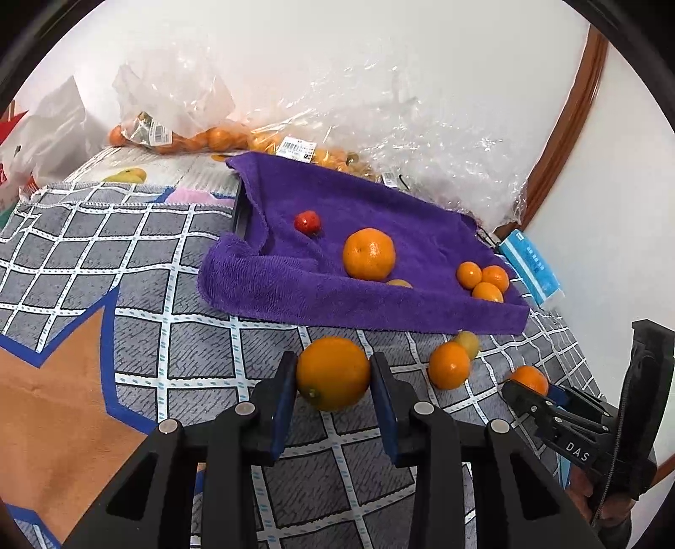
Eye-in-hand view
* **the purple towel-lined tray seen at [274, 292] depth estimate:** 142 millimeters.
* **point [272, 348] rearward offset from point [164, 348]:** 29 millimeters.
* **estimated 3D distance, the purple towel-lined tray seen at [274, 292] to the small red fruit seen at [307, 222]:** 95 millimeters.
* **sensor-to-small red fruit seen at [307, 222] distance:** 215 millimeters.
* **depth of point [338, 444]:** 114 millimeters.
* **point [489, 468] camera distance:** 51 millimeters.
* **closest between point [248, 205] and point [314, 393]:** Point [314, 393].
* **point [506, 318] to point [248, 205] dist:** 278 millimeters.
